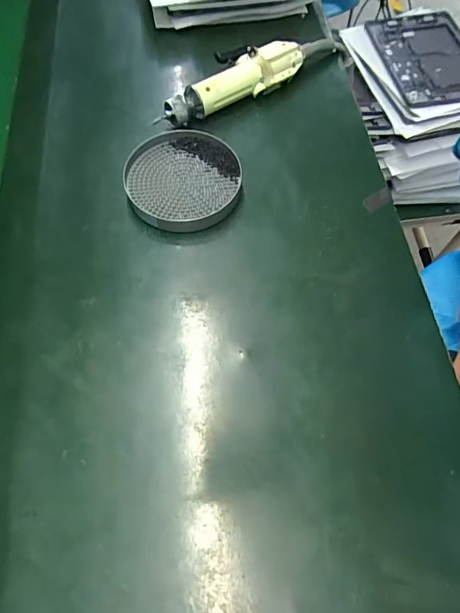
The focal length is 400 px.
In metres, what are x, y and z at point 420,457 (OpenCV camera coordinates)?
(0.143, 0.114, 0.304)

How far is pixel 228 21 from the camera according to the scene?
50.8 centimetres

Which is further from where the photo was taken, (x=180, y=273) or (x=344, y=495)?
(x=180, y=273)

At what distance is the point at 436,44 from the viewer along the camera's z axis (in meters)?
0.74

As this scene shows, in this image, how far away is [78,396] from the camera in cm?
31.8

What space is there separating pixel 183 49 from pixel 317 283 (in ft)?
1.24

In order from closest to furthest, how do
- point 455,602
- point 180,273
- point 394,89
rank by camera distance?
point 455,602
point 180,273
point 394,89

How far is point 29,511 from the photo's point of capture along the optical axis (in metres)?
0.28

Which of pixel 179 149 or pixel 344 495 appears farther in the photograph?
pixel 179 149

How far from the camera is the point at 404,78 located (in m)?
0.70

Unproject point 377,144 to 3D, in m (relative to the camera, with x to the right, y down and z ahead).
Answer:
(0.255, -0.280, 0.700)

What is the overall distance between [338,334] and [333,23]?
1021 millimetres

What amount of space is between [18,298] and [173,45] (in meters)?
0.38

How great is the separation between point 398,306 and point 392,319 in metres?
0.02

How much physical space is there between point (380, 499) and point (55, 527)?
0.761 feet

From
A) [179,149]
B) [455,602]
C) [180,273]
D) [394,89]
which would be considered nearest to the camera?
[455,602]

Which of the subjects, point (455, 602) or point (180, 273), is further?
point (180, 273)

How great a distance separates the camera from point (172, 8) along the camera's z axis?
475 millimetres

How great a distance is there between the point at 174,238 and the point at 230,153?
0.355 feet

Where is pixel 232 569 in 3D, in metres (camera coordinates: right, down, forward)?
(0.002, 0.178, 0.273)

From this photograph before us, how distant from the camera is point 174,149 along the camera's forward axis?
16.43 inches

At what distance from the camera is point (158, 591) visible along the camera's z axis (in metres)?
0.27

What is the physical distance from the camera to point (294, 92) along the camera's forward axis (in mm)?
468
